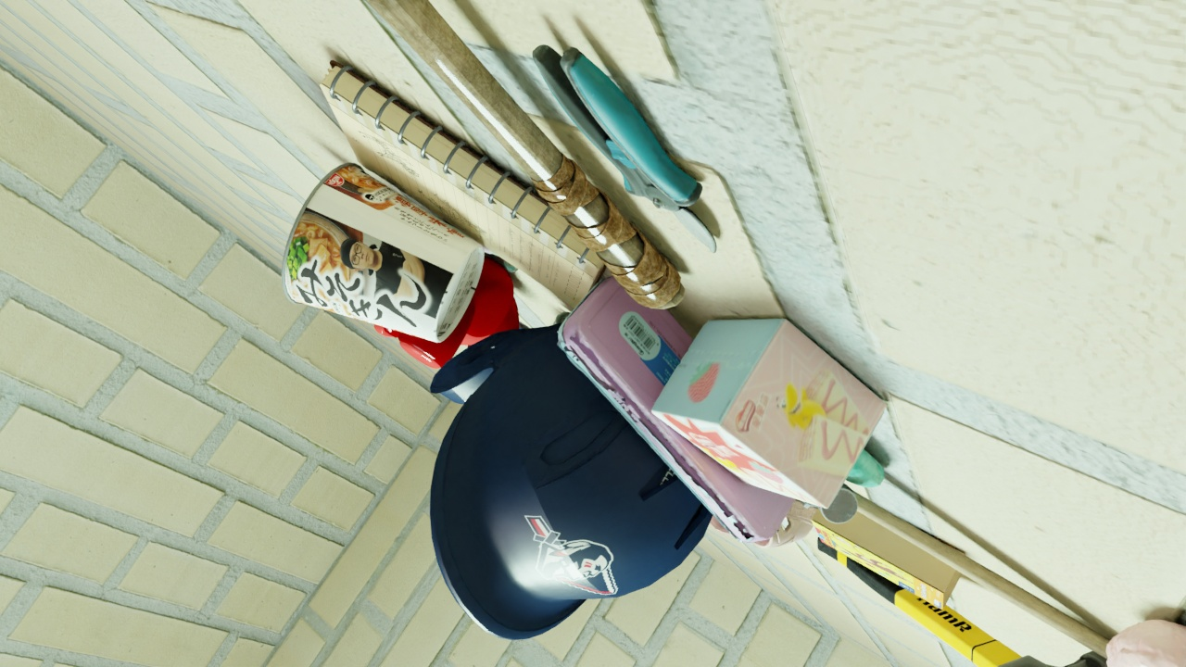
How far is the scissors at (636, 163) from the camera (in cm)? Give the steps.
Edge pixels: (544, 45), (716, 251)
Actual size across the view: about 12.8 cm
Apparent size = sqrt((716 - 544)^2 + (251 - 45)^2) = 268 px
Focal length: about 850 px
Distance = focal length * actual size / apparent size = 850 * 12.8 / 268 = 40.6 cm
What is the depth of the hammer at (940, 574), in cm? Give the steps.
Edge pixels: (840, 493), (1102, 650)
Actual size across the view: about 24.2 cm
Apparent size = sqrt((1102 - 840)^2 + (650 - 493)^2) = 305 px
Distance = focal length * actual size / apparent size = 850 * 24.2 / 305 = 67.4 cm
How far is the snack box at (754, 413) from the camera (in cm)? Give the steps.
Edge pixels: (687, 348), (852, 468)
Actual size across the view: about 12.9 cm
Apparent size = sqrt((852 - 687)^2 + (468 - 348)^2) = 204 px
Distance = focal length * actual size / apparent size = 850 * 12.9 / 204 = 53.8 cm
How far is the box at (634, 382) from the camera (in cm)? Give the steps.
Edge pixels: (585, 298), (784, 518)
Actual size across the view: about 20.9 cm
Apparent size = sqrt((784 - 585)^2 + (518 - 298)^2) = 297 px
Distance = focal length * actual size / apparent size = 850 * 20.9 / 297 = 59.8 cm
